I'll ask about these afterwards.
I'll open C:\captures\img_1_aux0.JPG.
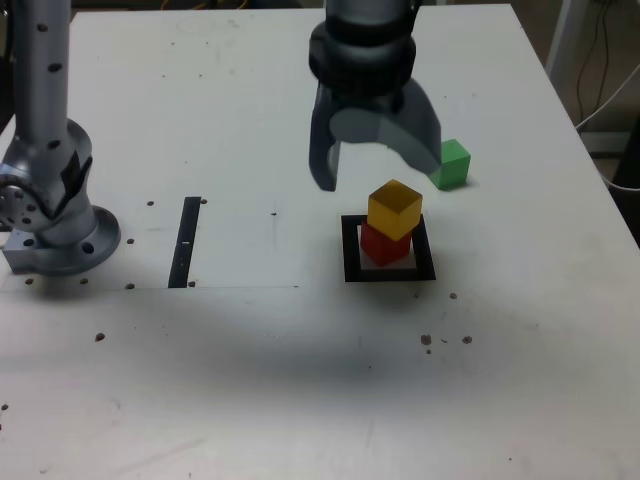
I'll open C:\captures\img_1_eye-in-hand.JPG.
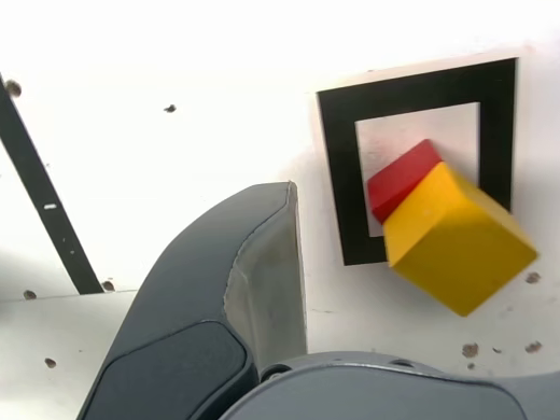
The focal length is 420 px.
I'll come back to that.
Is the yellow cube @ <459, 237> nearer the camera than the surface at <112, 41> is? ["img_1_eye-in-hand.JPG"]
yes
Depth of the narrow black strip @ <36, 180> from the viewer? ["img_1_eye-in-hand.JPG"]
0.264 m
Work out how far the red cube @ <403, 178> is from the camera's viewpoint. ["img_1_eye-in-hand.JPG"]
0.203 m
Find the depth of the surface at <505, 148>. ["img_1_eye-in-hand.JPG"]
0.217 m
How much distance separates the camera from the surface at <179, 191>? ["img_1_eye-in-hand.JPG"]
0.253 m
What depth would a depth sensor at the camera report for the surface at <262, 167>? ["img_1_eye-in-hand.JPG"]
0.240 m
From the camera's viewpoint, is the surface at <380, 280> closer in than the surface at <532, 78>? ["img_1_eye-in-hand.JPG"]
no
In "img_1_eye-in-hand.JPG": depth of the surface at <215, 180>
0.247 m
